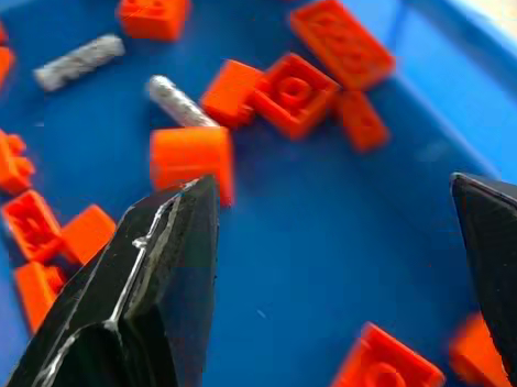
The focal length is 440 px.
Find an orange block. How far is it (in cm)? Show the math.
Location: (186, 154)
Endpoints: (150, 166), (232, 166)
Apparent size = 232 - 150 = 82 px
Actual size: about 3.5 cm
Distance = focal length * actual size / apparent size = 440 * 3.5 / 82 = 18.8 cm
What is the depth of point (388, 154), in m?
0.21
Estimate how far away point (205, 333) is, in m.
0.08
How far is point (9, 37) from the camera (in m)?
0.25
